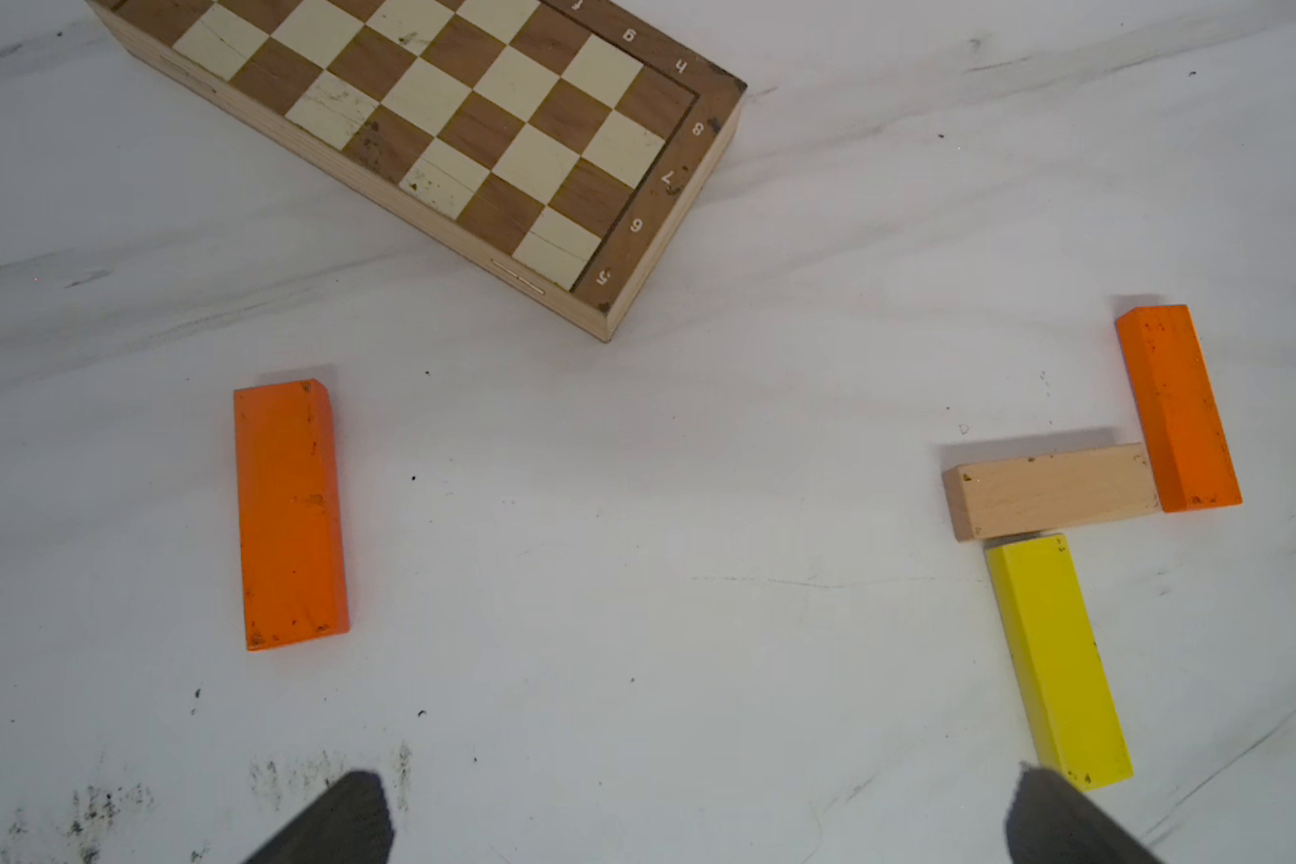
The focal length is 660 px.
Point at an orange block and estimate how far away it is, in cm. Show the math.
Position in the image: (289, 514)
Edge pixels: (278, 384), (298, 642)
Size in the image = sqrt((298 - 278)^2 + (642 - 384)^2) = 259 px
Actual size: about 8.8 cm
Distance from the camera = focal length * actual size / size in the image = 660 * 8.8 / 259 = 22.4 cm
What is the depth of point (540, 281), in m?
0.255
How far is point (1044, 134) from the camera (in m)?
0.338
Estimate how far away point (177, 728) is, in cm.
22.6
